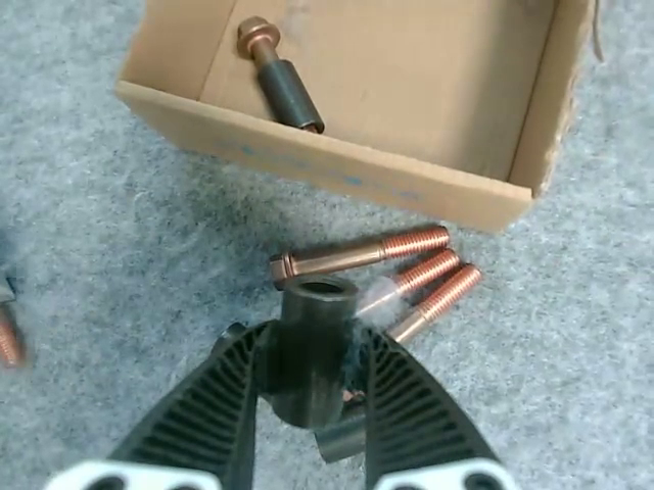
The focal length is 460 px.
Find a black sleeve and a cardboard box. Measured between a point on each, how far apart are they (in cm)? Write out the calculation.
Black sleeve: at (307, 327), depth ≈ 11.2 cm
Cardboard box: at (307, 158), depth ≈ 16.8 cm
Gap in the image plane ≈ 5.2 cm
Depth gap = 16.8 - 11.2 = 5.6 cm
Distance = sqrt(gap in the image plane^2 + depth gap^2) = sqrt(5.2^2 + 5.6^2) = 7.6 cm
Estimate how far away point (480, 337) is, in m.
0.186
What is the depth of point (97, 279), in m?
0.210
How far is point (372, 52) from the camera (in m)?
0.209
